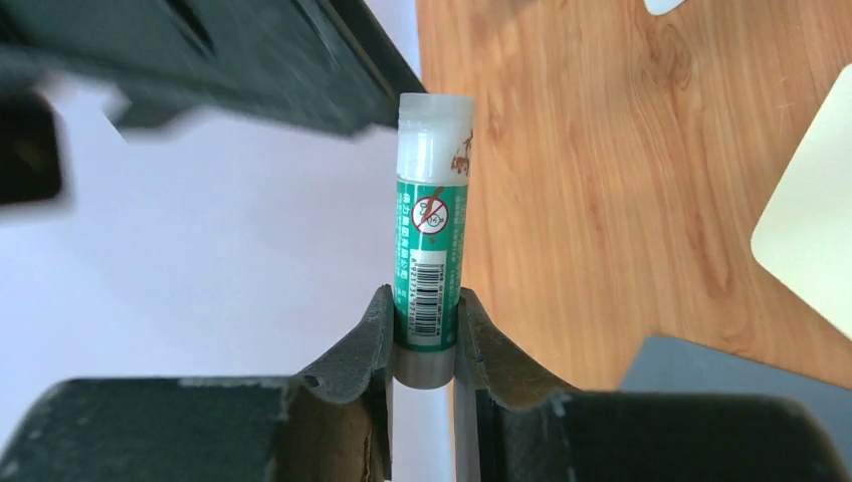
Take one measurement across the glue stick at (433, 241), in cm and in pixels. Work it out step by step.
True size ~ 1.8 cm
Endpoints: (397, 240), (463, 242)
Size in pixels = sqrt((463 - 397)**2 + (242 - 240)**2) = 66 px
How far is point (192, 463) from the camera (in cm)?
3.0
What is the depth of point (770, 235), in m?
0.199
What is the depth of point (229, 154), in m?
0.503
